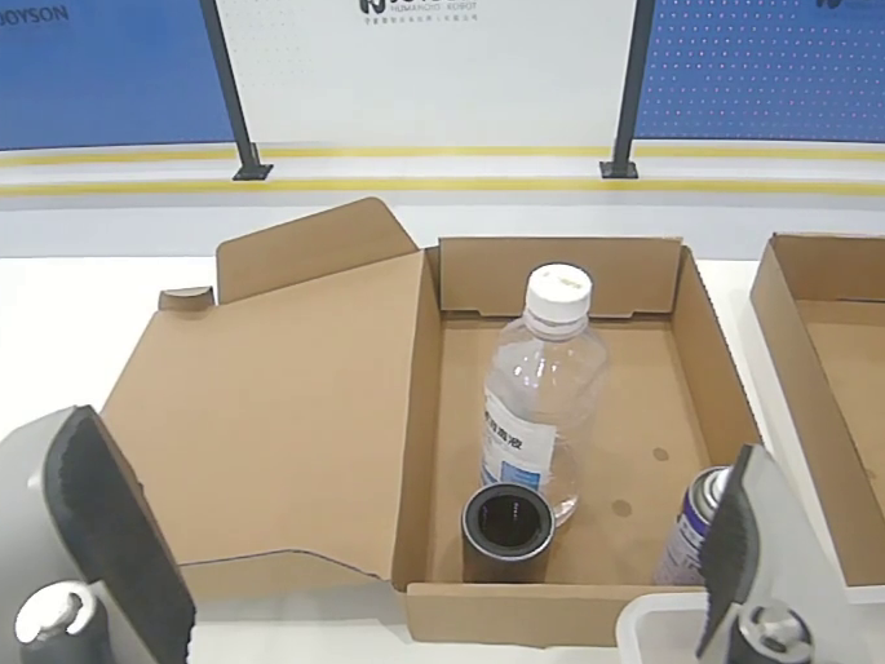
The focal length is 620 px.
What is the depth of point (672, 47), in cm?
205.6
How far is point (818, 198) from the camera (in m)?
2.09
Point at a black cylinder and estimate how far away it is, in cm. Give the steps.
Pixel: (505, 532)
Edges: (509, 483), (509, 583)
Span in pixels = 583 - 483 = 100 px
Actual span ≈ 5.5 cm
Distance = focal length * actual span / span in pixels = 620 * 5.5 / 100 = 34.1 cm
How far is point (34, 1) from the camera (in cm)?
214.5
